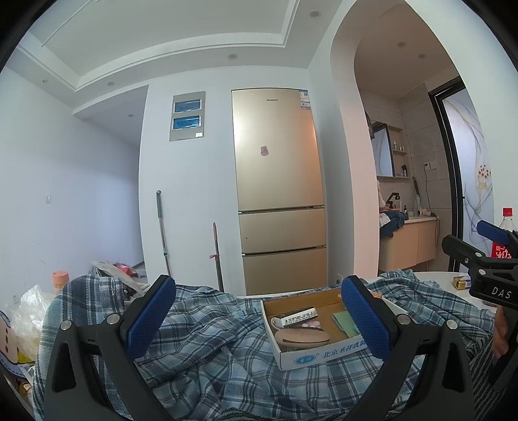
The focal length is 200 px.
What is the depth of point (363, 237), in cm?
128.6
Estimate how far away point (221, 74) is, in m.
1.595
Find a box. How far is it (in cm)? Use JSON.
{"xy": [326, 301], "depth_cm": 41.3}
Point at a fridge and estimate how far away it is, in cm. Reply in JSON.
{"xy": [277, 164], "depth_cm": 115.0}
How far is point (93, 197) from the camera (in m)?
2.185
